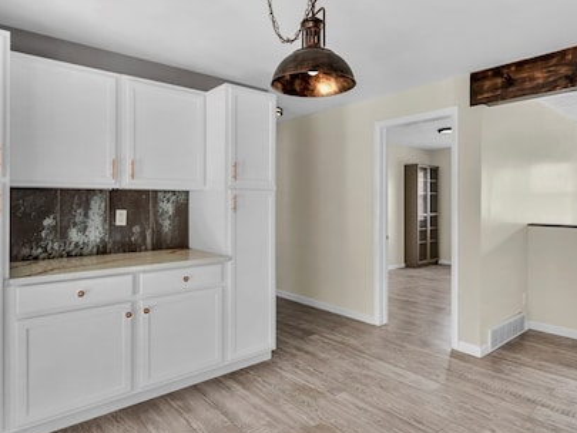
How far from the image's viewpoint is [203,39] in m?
2.95

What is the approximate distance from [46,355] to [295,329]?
2.37 metres

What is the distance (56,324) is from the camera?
2.46m

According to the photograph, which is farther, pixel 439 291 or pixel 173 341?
pixel 439 291

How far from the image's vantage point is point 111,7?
2513 mm

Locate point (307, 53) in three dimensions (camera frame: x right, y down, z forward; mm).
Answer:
(79, -657, 1634)

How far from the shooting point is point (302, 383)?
3043 millimetres

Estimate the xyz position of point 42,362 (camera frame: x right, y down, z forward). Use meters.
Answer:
(-1.37, 0.81, 2.42)

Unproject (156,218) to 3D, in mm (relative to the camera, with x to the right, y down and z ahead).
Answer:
(-1085, 13, 3500)

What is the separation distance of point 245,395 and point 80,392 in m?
1.01

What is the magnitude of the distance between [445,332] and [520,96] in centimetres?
233

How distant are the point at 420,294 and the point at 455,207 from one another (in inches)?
96.7

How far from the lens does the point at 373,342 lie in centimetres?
385

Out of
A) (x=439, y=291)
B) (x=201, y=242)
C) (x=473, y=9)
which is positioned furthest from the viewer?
(x=439, y=291)

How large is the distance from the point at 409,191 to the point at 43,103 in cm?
657

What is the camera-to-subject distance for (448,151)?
8292 mm

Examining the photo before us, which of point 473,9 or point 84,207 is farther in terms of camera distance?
point 84,207

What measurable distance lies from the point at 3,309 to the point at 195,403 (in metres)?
1.27

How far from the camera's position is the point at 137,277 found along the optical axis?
9.02ft

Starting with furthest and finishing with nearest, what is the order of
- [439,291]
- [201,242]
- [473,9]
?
[439,291] → [201,242] → [473,9]

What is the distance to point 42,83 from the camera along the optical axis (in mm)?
2644

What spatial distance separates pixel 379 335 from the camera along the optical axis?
4050mm

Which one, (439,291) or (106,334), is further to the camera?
(439,291)
